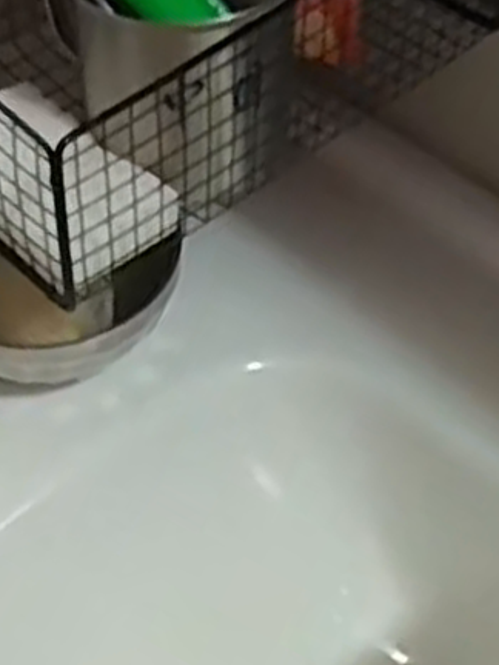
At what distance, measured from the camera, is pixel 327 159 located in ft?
2.147

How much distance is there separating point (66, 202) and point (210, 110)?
7.3 centimetres

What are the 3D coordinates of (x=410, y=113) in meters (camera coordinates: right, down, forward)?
(0.098, -0.135, 0.719)

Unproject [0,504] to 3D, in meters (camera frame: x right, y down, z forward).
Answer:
(-0.114, 0.079, 0.511)

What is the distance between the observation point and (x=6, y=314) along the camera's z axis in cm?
52.5

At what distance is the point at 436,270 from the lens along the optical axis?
62.9 centimetres

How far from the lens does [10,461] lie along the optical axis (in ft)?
1.693

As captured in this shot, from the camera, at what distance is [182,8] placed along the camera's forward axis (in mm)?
445

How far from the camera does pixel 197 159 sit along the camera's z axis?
44.0cm

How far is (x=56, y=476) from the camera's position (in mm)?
521

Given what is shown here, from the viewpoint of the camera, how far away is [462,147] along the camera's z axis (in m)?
0.714

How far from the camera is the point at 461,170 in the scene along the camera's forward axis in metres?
0.701

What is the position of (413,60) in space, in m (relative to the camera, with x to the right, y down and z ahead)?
(0.072, -0.121, 0.521)
